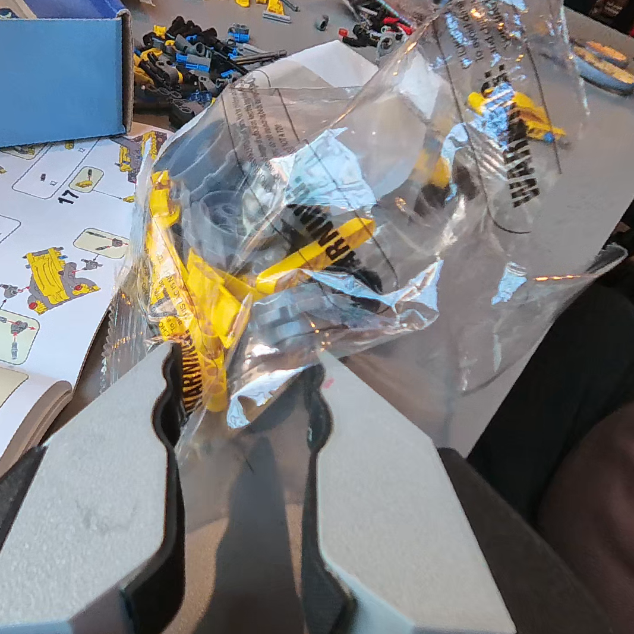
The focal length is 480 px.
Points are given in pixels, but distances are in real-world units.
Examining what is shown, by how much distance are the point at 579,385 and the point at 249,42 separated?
36.1 cm

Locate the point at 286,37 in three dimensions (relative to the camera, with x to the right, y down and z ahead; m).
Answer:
(-0.030, -0.221, 0.435)

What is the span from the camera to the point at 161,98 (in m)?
0.30

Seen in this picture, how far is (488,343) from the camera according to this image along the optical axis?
23.1cm

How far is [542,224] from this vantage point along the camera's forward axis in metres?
0.34

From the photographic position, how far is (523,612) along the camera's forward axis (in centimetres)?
6.4

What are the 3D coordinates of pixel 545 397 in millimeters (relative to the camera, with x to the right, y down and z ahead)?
(162, 63, 371)

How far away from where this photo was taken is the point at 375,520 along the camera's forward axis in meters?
0.08

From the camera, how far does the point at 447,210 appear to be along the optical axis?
14.4 centimetres

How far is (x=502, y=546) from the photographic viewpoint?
7.4cm

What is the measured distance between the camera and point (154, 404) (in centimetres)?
9.8

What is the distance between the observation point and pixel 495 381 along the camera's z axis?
0.757ft

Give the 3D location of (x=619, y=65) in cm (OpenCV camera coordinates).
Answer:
(31.0, -25.4, 61.5)
